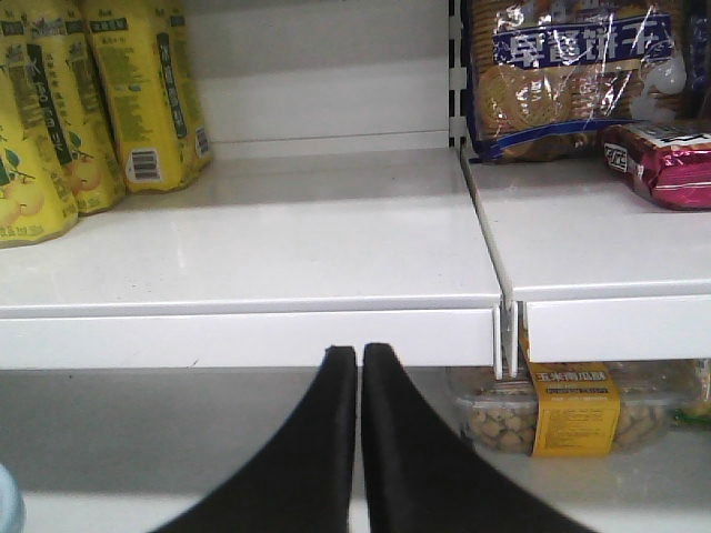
Operator: Which is at a greater distance from the camera, the spot at pixel [658, 260] or the spot at pixel [330, 86]?
Robot: The spot at pixel [330, 86] is more distant.
Operator: Find the real distance, not the image one, between the spot at pixel [658, 260] and the spot at pixel [338, 338].
Robot: 0.168 m
Operator: Estimate the distance between the camera and the spot at pixel [9, 320].
Robot: Depth: 0.303 m.
